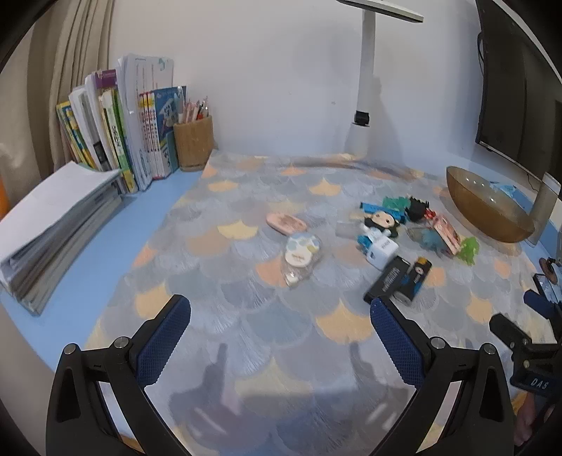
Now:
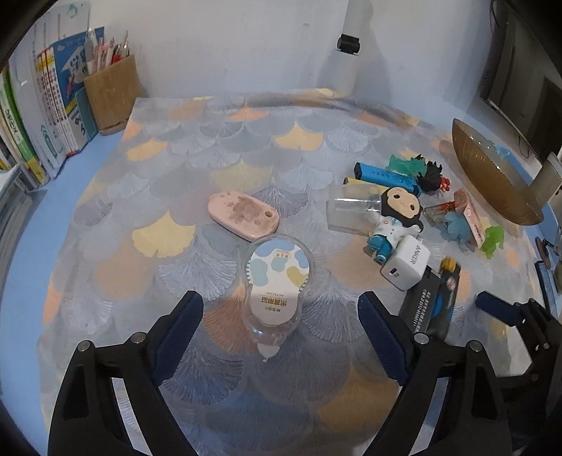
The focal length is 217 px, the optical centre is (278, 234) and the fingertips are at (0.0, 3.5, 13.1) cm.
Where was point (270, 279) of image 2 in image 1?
[297, 248]
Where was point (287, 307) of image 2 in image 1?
[305, 260]
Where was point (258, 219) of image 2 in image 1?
[294, 225]
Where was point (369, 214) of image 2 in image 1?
[360, 227]
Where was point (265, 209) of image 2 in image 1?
[299, 221]
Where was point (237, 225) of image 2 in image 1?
[282, 227]
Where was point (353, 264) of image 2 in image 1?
[348, 253]
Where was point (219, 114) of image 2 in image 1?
[273, 170]
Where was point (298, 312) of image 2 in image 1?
[310, 264]
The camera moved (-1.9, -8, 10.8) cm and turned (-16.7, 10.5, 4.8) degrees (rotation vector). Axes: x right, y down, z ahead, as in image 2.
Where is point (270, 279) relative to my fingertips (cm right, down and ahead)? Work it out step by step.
In image 1: (297, 248)
Lens distortion: small
With the camera's turn undone = (297, 248) rotated by (16.7, -10.5, -4.8) degrees = (255, 184)
Parallax in y = 184 - 279 = -95 px
Pixels from centre = 184 - 234 = -50 px
Depth = (focal length × move down - pixels from centre × move ahead) / parallax = (217 × (-8) - (-50) × 10.8) / (-95) = (-1736 - (-540)) / (-95) = -1196 / (-95) = 12.6 cm
Right of the camera = (x - centre x) × depth / focal length = (270 - 278) × 12.6 / 217 = -0.5 cm
Down from the camera = (y - centre y) × depth / focal length = (279 - 234) × 12.6 / 217 = 2.6 cm
From the fingertips = (right, down, depth) - fingertips = (-0.5, 2.6, 12.6) - (0.0, 3.5, 13.1) = (-0.5, -0.9, -0.5) cm
Between the fingers? yes
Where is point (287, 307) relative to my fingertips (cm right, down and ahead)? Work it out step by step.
In image 1: (305, 260)
Lens distortion: small
With the camera's turn undone = (305, 260) rotated by (16.7, -10.5, -4.8) degrees = (264, 195)
Parallax in y = 195 - 307 = -112 px
Pixels from centre = 195 - 234 = -39 px
Depth = (focal length × move down - pixels from centre × move ahead) / parallax = (217 × (-8) - (-39) × 10.8) / (-112) = (-1736 - (-421.2)) / (-112) = -1314.8 / (-112) = 11.7 cm
Right of the camera = (x - centre x) × depth / focal length = (287 - 278) × 11.7 / 217 = 0.5 cm
Down from the camera = (y - centre y) × depth / focal length = (307 - 234) × 11.7 / 217 = 3.9 cm
From the fingertips = (right, down, depth) - fingertips = (0.5, 3.9, 11.7) - (0.0, 3.5, 13.1) = (0.5, 0.4, -1.4) cm
Between the fingers? yes
